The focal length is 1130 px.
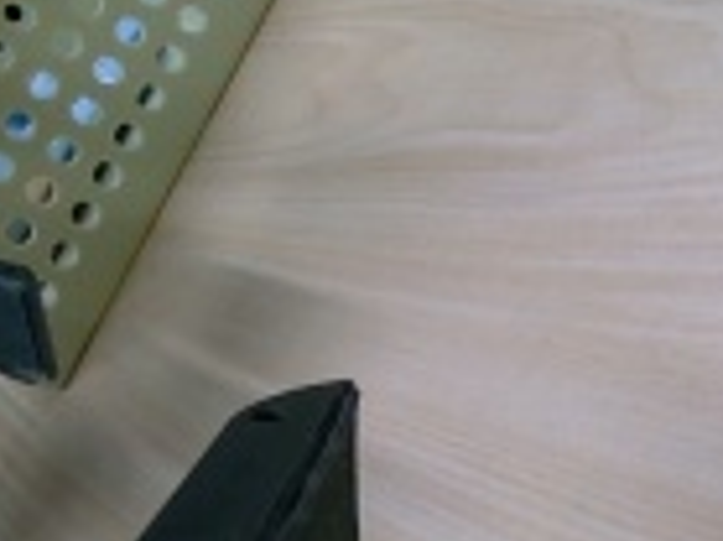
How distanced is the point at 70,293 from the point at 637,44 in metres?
0.229

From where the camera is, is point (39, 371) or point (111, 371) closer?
point (39, 371)

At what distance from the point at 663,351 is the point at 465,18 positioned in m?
0.139

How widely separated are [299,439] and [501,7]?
21.7cm

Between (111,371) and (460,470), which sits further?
(111,371)

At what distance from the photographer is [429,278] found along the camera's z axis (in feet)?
0.845

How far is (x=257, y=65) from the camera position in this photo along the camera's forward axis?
402 mm

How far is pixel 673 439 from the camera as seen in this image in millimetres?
177

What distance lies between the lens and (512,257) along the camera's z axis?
0.774ft

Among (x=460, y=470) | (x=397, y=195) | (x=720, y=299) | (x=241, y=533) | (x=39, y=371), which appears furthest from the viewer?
(x=397, y=195)

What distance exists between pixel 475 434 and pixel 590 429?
0.031 m

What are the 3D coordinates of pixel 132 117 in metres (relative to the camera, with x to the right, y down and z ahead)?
(-0.074, -0.050, 0.397)

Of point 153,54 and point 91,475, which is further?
point 153,54

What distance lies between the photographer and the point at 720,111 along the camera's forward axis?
0.672 ft

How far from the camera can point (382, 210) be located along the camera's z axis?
0.947ft

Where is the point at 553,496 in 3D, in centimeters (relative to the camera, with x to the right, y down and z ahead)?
(3.4, 4.0, 19.3)

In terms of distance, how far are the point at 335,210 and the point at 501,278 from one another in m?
0.082

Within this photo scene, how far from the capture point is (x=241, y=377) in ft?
1.007

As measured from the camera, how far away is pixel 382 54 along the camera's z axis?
1.080ft

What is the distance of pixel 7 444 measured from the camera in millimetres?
426

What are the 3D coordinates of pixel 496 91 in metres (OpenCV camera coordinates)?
(0.033, -0.042, 0.271)

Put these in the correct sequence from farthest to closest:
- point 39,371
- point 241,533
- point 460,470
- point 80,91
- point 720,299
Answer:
1. point 80,91
2. point 39,371
3. point 460,470
4. point 720,299
5. point 241,533
